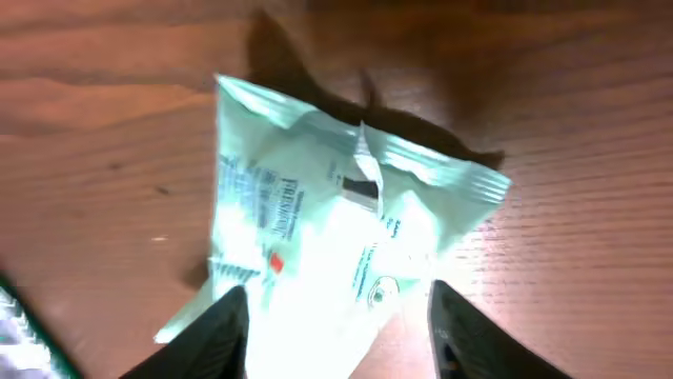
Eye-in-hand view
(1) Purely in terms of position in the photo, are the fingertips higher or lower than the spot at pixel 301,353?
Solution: higher
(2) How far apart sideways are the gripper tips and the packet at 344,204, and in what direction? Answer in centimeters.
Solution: right 0.3 cm
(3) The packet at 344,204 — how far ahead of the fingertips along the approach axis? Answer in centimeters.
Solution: 1.0 cm
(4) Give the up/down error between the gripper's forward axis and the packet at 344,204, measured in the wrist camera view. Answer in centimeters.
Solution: up 2.9 cm
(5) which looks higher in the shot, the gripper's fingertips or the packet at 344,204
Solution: the packet at 344,204
